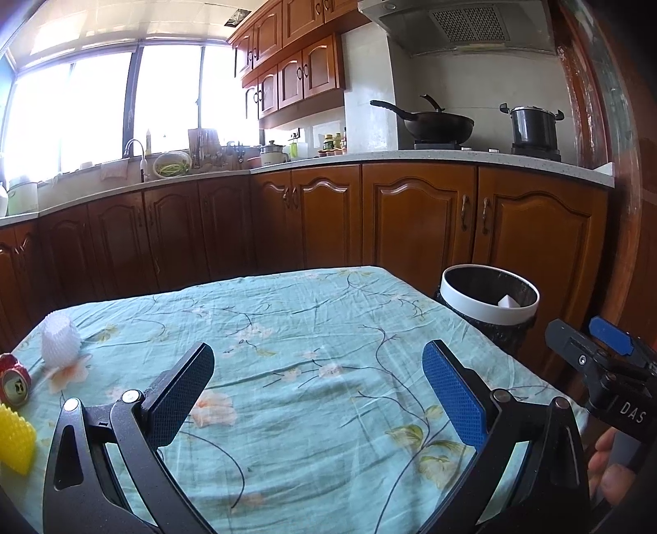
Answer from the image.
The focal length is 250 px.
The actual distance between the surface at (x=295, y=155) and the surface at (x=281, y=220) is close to 46 cm.
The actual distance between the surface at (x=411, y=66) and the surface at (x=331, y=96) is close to 54 cm.
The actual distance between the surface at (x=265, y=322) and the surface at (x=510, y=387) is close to 34 cm.
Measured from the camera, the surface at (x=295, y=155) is 149 cm away.
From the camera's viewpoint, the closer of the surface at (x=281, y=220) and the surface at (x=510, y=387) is the surface at (x=510, y=387).
